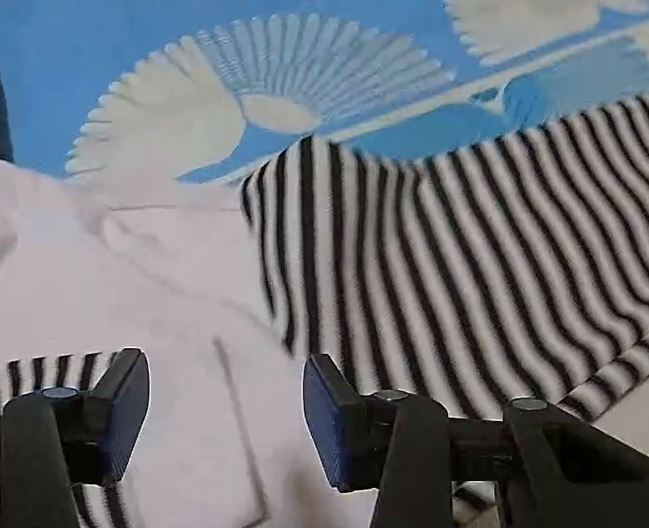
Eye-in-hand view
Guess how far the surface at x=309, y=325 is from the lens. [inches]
Roughly 12.7 inches from the viewpoint.
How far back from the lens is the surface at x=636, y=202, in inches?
Around 13.4 inches.
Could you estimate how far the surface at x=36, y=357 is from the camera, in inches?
The surface at x=36, y=357 sits about 13.0 inches away.
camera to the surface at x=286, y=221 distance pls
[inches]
13.2 inches.
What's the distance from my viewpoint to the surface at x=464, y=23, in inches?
The depth is 17.8 inches.
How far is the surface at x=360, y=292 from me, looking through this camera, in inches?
Approximately 12.9 inches.
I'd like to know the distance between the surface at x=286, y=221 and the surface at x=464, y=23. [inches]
Roughly 9.4 inches in a straight line.
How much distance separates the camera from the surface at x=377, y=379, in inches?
It's 12.0 inches away.
